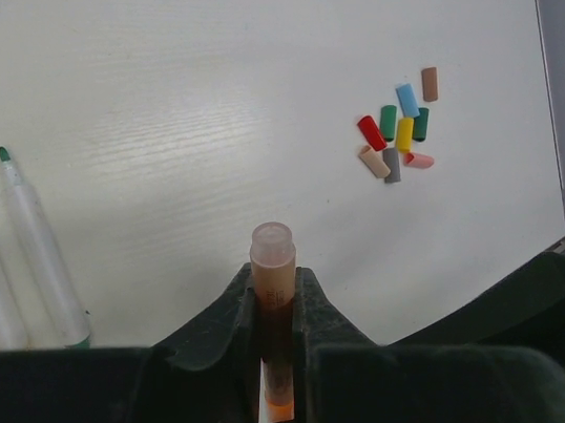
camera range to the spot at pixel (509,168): 48.0 centimeters
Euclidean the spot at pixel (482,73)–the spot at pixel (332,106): 23.0 centimeters
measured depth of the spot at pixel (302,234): 30.9 centimeters
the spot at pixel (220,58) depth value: 27.7 centimeters
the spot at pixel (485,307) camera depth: 13.8 centimeters
